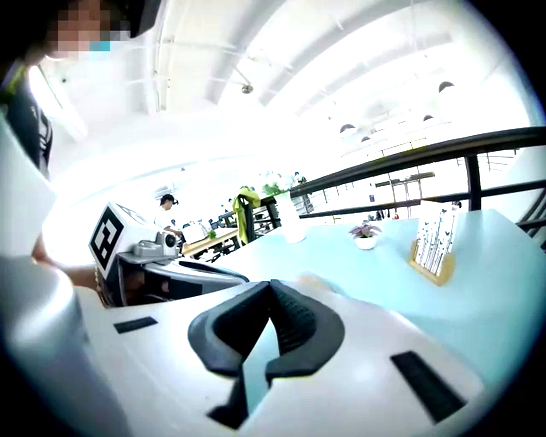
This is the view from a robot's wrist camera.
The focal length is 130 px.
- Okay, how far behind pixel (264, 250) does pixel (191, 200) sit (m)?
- Compared with pixel (264, 250), pixel (191, 200) is farther from the lens by 3.91 m.
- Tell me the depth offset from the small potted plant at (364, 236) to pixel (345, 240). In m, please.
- The depth gap between the small potted plant at (364, 236) and the farther pixel (345, 240) is 0.12 m.
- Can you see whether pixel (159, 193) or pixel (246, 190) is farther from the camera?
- Comparing pixel (159, 193) with pixel (246, 190), the object at greater depth is pixel (159, 193).
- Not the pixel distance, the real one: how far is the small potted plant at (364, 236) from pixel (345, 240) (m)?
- As the crow flies, the small potted plant at (364, 236) to pixel (345, 240) is 0.12 m.
